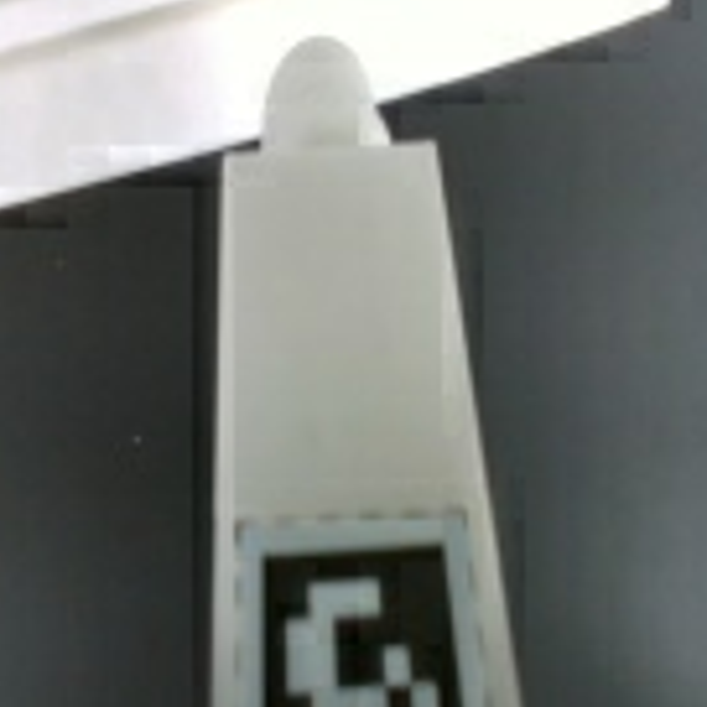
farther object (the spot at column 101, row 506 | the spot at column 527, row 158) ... the spot at column 101, row 506
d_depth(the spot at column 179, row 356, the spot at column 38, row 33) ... 0.080 metres
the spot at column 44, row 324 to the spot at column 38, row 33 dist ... 0.082 metres
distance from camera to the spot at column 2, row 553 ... 0.291 metres
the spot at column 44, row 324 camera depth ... 0.254 metres
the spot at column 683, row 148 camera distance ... 0.255 metres
